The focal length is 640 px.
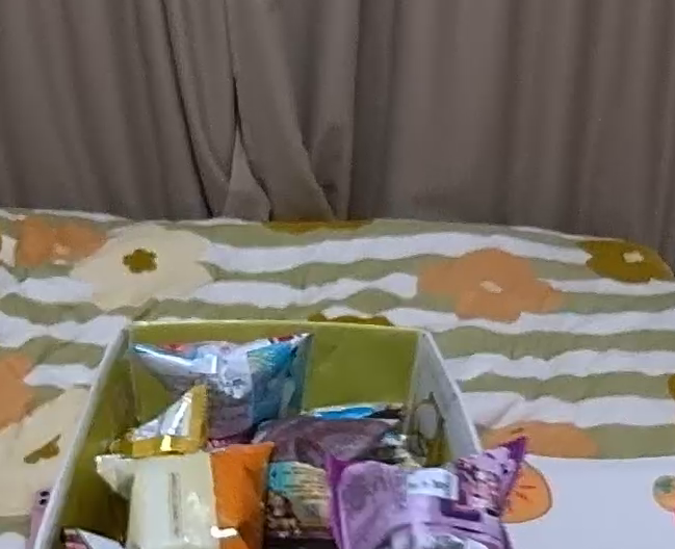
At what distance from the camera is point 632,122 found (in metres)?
1.488

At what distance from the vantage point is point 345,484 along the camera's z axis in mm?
347

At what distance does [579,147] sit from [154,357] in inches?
56.41

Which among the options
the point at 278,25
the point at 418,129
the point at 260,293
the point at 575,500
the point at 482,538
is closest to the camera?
the point at 482,538

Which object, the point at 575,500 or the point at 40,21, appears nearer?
the point at 575,500

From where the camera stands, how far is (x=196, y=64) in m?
1.390

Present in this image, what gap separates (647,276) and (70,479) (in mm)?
1319

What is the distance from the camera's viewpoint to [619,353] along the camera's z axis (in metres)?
1.065

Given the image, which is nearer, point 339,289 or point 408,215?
point 339,289

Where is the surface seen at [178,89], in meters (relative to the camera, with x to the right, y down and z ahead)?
(-0.363, -0.441, 1.434)

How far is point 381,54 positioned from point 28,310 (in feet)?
3.142

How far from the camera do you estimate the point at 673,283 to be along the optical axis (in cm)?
131.6

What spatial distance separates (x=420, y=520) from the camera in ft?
0.902

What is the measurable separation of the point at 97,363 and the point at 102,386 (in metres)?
0.600

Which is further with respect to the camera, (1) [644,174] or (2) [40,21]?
(1) [644,174]

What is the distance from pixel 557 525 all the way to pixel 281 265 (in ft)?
2.958

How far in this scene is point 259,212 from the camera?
1.551m

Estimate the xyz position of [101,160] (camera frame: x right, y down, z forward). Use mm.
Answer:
(-595, -306, 1554)

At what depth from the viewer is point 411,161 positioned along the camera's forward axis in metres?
1.537

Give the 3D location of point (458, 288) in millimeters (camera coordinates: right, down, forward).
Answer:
(234, 24, 1239)

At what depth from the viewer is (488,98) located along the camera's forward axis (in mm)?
1466

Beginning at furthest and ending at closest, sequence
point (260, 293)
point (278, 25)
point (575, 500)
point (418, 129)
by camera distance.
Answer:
point (418, 129) > point (278, 25) > point (260, 293) > point (575, 500)

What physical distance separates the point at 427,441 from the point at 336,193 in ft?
3.769
